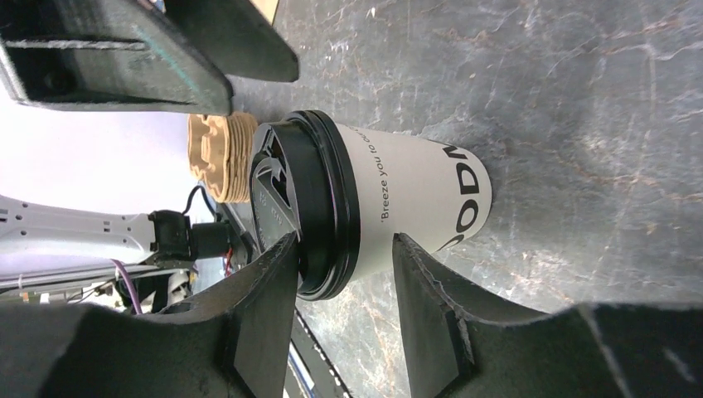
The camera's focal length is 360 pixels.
The gripper tips — how far from the black lid?
Answer:
Around 3.2 centimetres, I'd say.
What's the fingertip-to-target distance if the target is the paper cup at 372,184?
Answer:
Distance is 2.6 centimetres.
